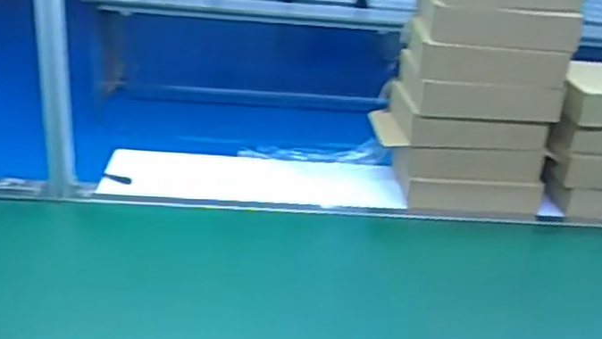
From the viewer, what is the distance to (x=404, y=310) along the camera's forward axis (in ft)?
6.808

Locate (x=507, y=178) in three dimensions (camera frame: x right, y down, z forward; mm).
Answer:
(510, 23, 1733)

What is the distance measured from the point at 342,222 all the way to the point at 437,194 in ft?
1.265

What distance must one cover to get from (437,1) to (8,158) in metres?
1.397

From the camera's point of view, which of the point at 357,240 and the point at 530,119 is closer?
the point at 530,119

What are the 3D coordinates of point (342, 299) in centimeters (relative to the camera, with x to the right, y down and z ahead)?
(11.8, 36.8, 201.6)

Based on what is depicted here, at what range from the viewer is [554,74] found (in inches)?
64.50

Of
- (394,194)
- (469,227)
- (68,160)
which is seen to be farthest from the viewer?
(469,227)

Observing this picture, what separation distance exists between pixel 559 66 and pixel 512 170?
0.897 ft

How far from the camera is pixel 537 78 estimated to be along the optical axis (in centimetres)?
164.3

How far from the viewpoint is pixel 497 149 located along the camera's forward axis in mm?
1698

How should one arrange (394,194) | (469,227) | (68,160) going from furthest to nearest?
(469,227), (394,194), (68,160)

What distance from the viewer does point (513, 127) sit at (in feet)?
5.536

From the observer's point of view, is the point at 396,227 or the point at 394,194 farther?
the point at 396,227

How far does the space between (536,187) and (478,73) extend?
1.058 ft

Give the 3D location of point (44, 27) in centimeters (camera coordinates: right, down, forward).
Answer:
(-52.9, -29.4, 147.6)

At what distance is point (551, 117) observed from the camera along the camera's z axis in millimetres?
1663

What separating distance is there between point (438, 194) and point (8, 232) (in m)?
1.005

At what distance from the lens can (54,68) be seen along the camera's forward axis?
1.506m

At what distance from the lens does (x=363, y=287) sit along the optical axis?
2025 millimetres

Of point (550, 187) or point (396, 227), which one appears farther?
point (396, 227)

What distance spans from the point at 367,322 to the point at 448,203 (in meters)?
0.506

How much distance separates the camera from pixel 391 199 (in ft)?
5.844
